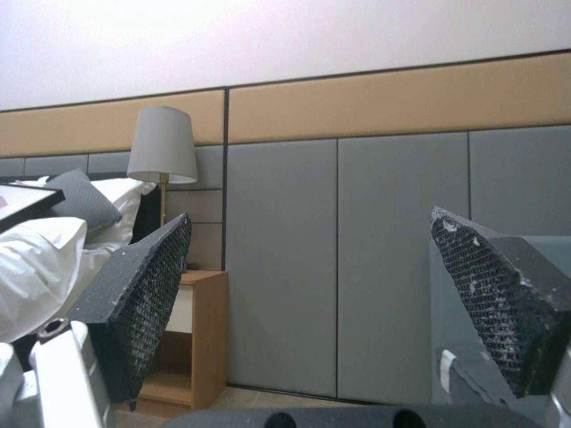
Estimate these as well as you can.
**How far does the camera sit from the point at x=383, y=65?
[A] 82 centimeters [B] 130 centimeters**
[B] 130 centimeters

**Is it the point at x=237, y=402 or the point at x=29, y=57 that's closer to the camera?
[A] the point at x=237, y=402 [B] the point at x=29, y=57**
[A] the point at x=237, y=402

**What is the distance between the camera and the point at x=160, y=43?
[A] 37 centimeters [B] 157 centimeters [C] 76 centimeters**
[B] 157 centimeters

